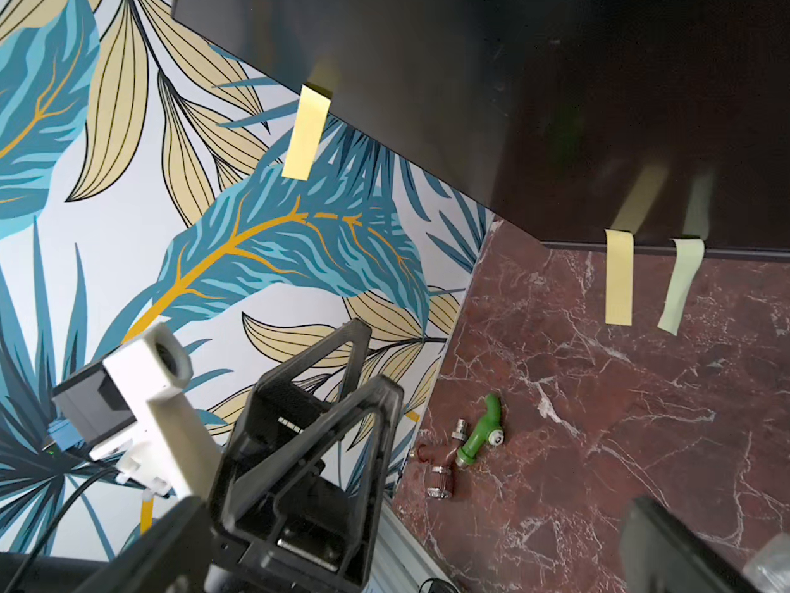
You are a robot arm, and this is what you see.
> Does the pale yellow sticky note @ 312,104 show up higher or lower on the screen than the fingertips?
higher
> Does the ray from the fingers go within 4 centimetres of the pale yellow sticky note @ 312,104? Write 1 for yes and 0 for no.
0
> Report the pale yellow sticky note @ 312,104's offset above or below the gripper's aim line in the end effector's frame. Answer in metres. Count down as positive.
-0.055
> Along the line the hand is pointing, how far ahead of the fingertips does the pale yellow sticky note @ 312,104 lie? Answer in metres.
0.237
